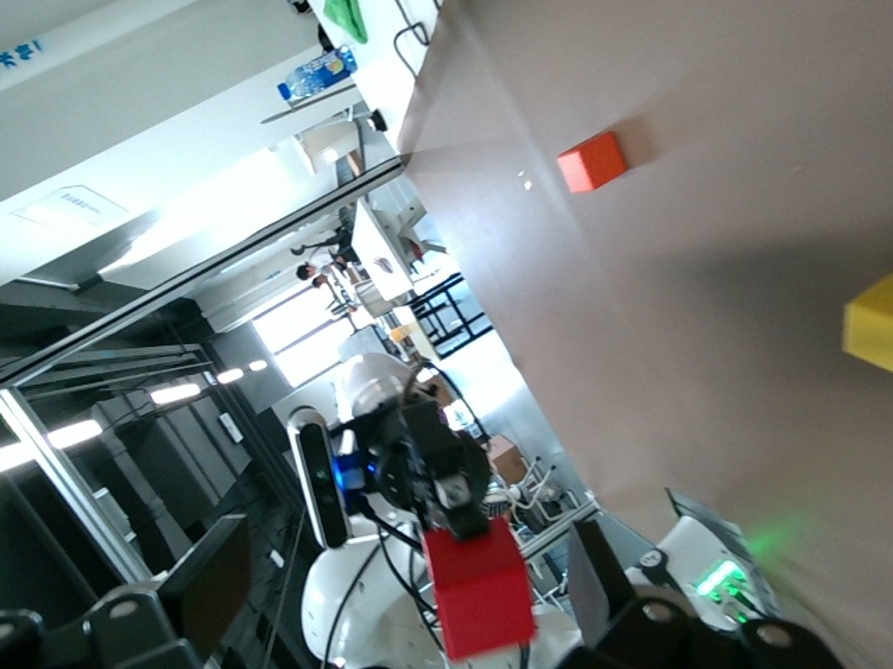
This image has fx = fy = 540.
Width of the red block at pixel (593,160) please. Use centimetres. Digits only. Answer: 6.7
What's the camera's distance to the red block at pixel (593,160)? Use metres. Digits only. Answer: 0.604
